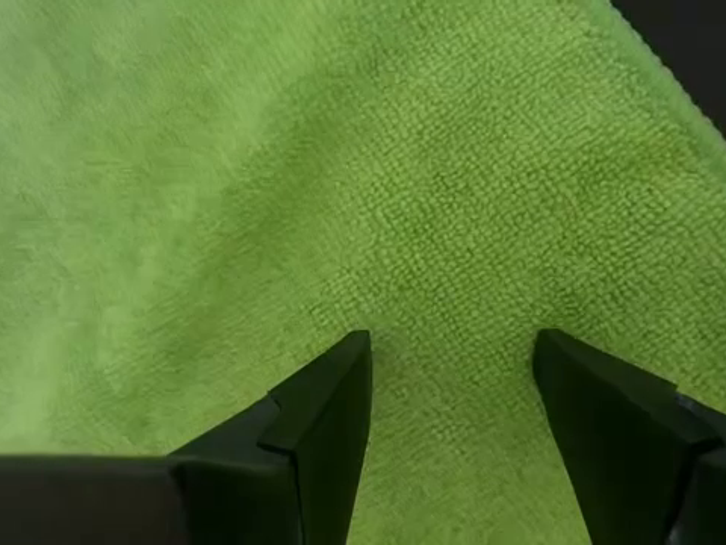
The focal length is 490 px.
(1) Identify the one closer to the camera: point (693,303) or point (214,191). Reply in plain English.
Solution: Point (693,303) and point (214,191) differ in depth, and the closer of them is point (693,303).
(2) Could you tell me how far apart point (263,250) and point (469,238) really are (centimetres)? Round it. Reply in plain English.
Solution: The estimated distance from point (469,238) to point (263,250) is 5 cm.
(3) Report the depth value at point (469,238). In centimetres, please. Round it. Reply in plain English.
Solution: Point (469,238) sits 11 cm from the camera.
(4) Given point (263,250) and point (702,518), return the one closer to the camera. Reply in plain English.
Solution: Between point (702,518) and point (263,250), the nearer to the camera turns out to be point (702,518).
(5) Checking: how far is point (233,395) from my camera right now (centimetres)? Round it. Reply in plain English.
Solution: Point (233,395) has a depth from the camera of 13 cm.
